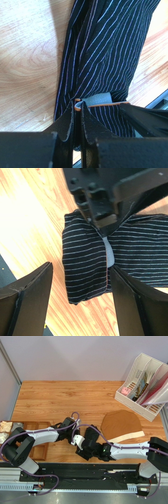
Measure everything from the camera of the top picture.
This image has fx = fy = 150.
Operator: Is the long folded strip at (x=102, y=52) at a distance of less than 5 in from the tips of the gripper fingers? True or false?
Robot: true
